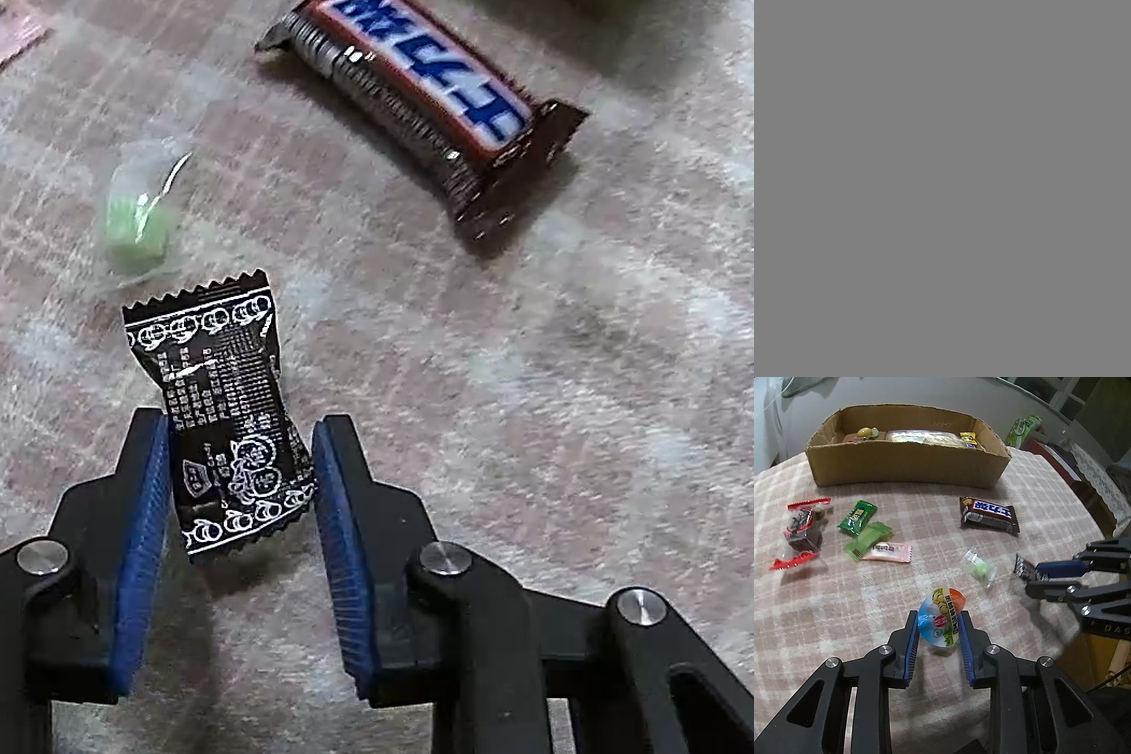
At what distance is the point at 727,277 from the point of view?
157 millimetres

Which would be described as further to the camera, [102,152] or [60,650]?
[102,152]

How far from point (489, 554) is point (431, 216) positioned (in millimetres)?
78

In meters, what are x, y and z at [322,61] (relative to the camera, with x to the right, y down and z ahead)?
(-0.010, -0.072, 0.140)

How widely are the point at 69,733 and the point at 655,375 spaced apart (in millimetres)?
162

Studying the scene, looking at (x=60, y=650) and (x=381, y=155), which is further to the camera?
(x=381, y=155)

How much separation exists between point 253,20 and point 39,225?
7.8 centimetres

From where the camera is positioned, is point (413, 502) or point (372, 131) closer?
point (413, 502)

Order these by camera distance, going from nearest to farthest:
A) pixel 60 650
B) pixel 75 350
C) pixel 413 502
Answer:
pixel 60 650, pixel 413 502, pixel 75 350

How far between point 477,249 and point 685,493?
79mm

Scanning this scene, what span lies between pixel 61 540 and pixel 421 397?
0.09 meters

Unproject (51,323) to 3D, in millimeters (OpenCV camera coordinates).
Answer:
(-74, -11, 140)

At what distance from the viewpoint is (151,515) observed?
8.9cm

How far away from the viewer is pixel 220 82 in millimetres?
150

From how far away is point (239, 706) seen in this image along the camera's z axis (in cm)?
13.6

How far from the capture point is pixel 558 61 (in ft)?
0.52

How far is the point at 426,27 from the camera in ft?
0.45

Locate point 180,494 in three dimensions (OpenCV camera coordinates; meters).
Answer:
(-0.034, 0.021, 0.113)

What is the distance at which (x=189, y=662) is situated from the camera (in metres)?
0.14

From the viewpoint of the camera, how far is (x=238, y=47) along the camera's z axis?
0.15m

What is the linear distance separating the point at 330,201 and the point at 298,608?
3.62 inches

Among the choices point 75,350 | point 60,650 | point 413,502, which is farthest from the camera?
point 75,350

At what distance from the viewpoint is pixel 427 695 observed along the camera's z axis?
7.6cm
